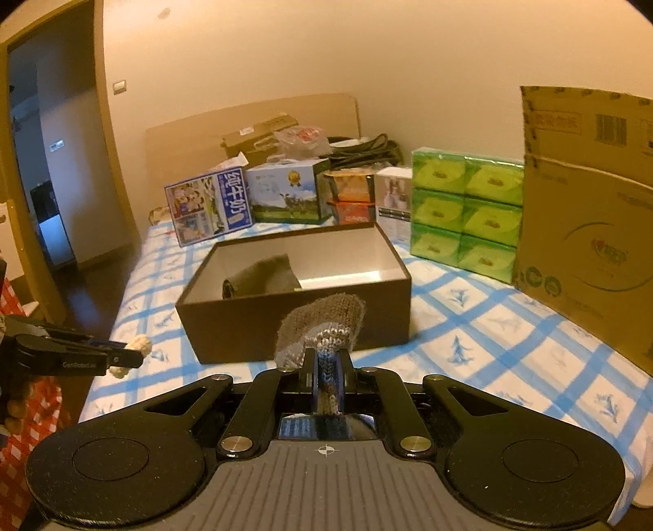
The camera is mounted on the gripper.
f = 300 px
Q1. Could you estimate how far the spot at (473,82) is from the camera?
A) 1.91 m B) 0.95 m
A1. B

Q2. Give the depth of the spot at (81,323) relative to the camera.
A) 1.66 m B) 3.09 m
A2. A

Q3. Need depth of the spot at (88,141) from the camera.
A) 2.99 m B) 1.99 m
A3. B

